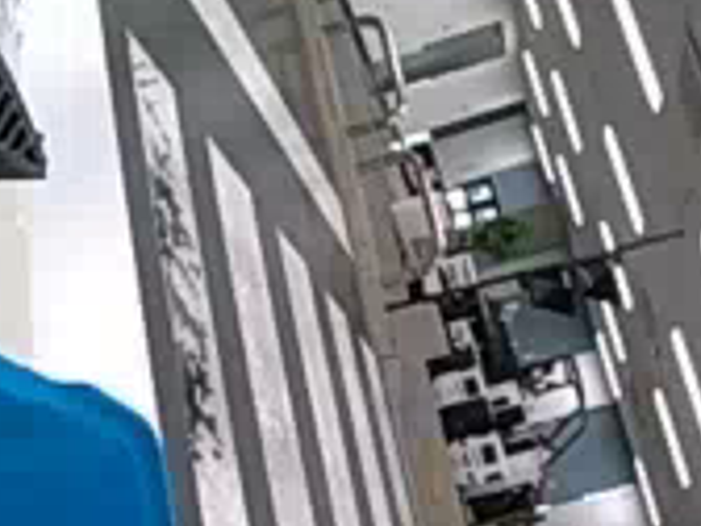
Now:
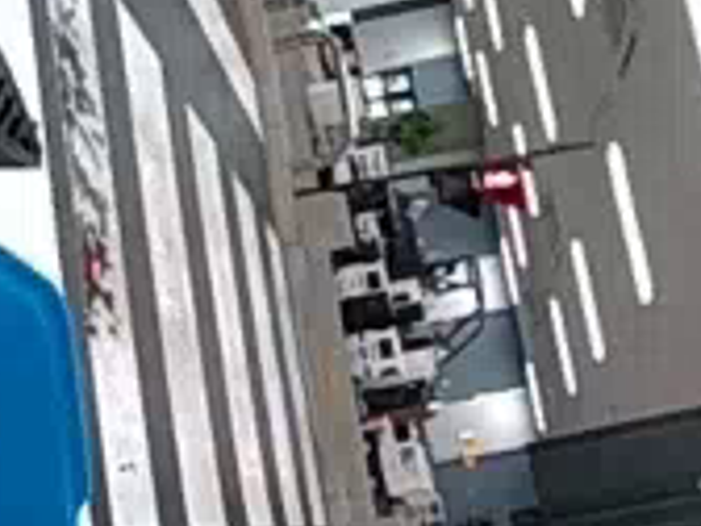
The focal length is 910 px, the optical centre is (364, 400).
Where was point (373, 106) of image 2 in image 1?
[458, 217]
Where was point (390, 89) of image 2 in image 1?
[473, 200]
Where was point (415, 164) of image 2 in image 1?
[504, 269]
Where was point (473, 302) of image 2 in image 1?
[574, 400]
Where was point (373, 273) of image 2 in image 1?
[470, 379]
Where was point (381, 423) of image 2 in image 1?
out of view
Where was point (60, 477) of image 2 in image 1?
out of view
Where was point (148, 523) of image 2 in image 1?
out of view
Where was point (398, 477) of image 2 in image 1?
out of view
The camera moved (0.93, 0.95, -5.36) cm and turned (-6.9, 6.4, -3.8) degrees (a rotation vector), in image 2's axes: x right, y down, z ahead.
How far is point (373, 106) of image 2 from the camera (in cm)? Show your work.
In image 1: (458, 217)
Lens distortion: small
Without the rotation = (458, 217) rotated by (6.9, -6.4, 3.8) degrees = (373, 105)
Parallax in y = 105 - 106 = -1 px, too small to triangulate
Estimated depth: about 769.9 cm
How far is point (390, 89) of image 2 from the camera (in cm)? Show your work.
In image 1: (473, 200)
Lens distortion: small
Without the rotation = (473, 200) rotated by (6.9, -6.4, 3.8) degrees = (390, 88)
Parallax in y = 88 - 89 = -1 px, too small to triangulate
Estimated depth: about 769.3 cm
